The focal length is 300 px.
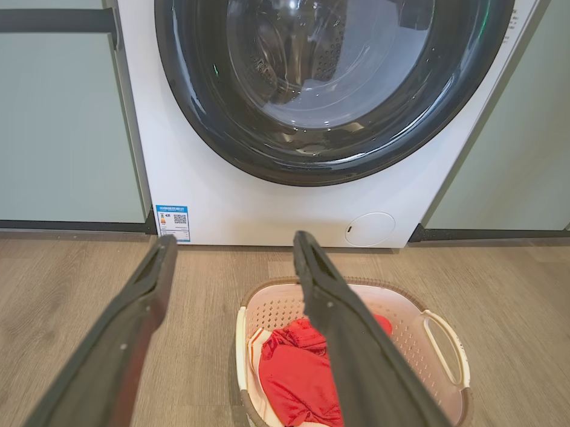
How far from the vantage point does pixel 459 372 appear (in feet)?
1.377

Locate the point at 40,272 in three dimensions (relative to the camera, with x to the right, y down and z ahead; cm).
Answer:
(-55.1, 13.5, 59.7)

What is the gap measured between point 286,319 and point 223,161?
312mm

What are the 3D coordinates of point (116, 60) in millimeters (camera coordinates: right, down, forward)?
(-252, -232, 404)

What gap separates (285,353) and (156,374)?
0.729 ft

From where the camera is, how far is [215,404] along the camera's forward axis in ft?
1.536

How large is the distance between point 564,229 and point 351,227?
60.0cm

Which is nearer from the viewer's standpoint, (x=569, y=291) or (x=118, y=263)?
(x=118, y=263)

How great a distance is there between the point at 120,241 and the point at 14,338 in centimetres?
28.5

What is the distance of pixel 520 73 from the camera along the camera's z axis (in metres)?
0.535

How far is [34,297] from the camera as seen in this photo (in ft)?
1.806

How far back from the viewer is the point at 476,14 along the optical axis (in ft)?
1.365

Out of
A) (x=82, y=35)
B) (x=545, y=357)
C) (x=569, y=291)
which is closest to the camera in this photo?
(x=82, y=35)

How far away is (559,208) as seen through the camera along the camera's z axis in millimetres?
792

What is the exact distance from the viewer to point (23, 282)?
0.570 metres

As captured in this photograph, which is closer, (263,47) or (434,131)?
(263,47)

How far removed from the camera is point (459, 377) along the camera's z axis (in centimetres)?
41.6

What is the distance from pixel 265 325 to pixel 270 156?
0.304 metres

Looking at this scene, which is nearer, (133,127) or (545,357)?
(133,127)

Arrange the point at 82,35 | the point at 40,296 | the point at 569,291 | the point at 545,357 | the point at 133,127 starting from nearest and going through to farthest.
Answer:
the point at 82,35 → the point at 133,127 → the point at 40,296 → the point at 545,357 → the point at 569,291

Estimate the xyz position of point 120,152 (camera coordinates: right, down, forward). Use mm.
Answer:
(-303, -113, 509)

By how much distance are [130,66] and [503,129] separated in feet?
2.222

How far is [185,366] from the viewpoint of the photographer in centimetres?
50.4
